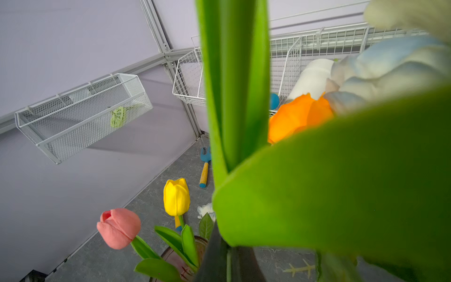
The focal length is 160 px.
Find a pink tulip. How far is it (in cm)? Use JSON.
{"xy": [119, 224], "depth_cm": 17.9}
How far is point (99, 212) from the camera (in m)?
0.58
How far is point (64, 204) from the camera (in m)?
0.50
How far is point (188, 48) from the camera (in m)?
0.58
